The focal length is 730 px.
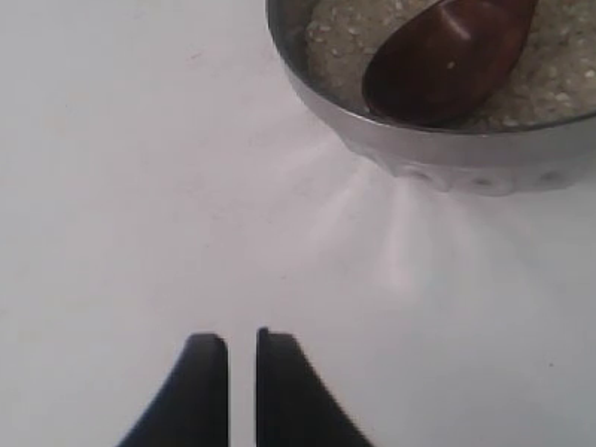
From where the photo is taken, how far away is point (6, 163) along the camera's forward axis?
1.381ft

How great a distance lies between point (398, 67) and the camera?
0.336 m

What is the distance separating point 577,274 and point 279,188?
0.461 feet

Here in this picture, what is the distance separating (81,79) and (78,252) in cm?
13.2

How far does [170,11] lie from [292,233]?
0.650 ft

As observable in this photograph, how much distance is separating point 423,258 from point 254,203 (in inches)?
3.52

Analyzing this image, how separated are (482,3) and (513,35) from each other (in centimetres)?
1.9

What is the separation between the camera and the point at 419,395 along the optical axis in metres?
0.294

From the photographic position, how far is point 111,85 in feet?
1.442

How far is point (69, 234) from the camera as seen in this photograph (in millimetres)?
380

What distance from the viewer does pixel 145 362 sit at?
1.070ft

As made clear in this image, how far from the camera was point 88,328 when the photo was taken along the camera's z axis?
343 millimetres

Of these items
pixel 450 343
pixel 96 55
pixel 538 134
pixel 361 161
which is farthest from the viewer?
pixel 96 55

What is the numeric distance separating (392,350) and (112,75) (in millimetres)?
251

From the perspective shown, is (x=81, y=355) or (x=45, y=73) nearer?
(x=81, y=355)

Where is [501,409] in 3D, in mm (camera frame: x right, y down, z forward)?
(74, 68, 285)

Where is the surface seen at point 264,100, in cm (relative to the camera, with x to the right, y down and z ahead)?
(-1.9, -6.9, 40.9)

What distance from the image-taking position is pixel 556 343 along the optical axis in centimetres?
29.7

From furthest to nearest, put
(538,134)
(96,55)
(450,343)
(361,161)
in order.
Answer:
(96,55) → (361,161) → (450,343) → (538,134)

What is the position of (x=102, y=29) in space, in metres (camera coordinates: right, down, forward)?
(-0.129, -0.129, 0.472)

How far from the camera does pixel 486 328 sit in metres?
0.306

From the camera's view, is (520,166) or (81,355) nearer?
(520,166)
